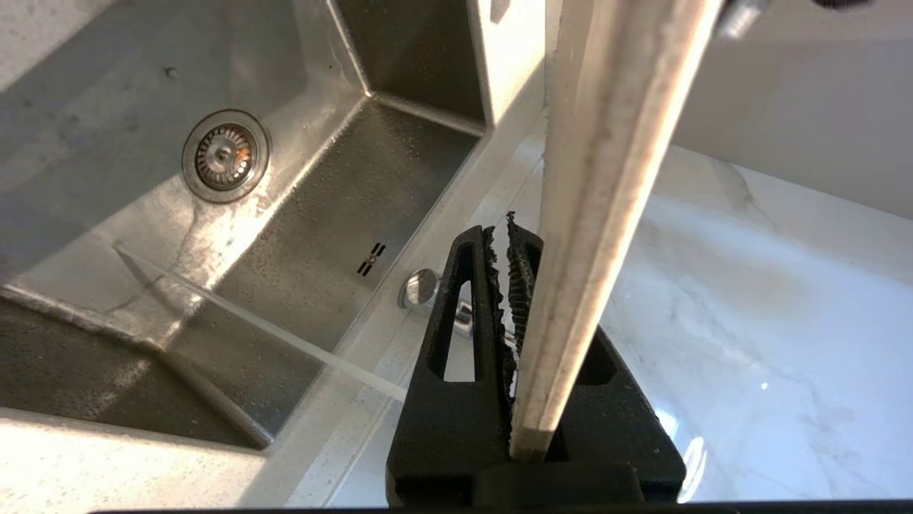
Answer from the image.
Would a 0.07 metres slot accommodate the drain at x=226, y=147 widthwise? True or false?
=> False.
Report the depth value at the drain at x=226, y=147. Answer in m. Roughly is fine.
=> 0.55
